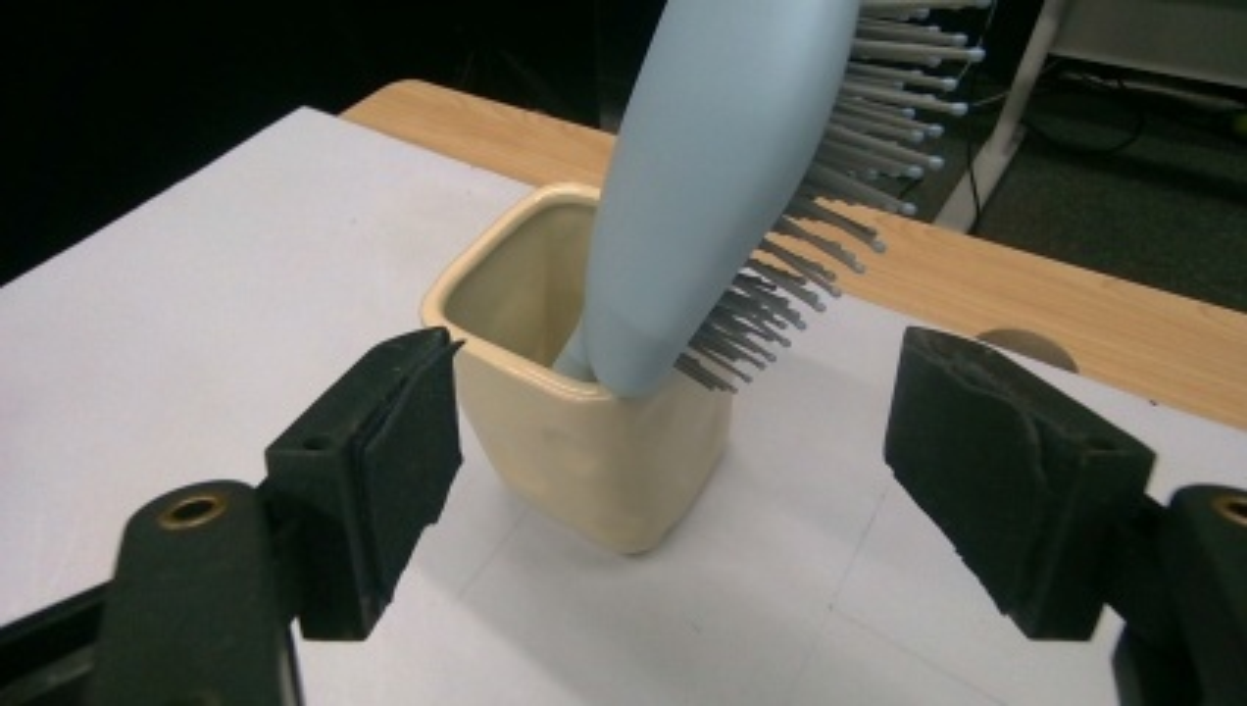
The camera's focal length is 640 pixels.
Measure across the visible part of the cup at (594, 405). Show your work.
Actual size ≈ 12.3 cm
Edges: (484, 233), (672, 525)
Size in the image = √((672 − 484)² + (525 − 233)²) = 347 px
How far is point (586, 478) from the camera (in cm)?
19.6
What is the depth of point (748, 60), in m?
0.088
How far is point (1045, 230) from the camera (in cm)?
130.0
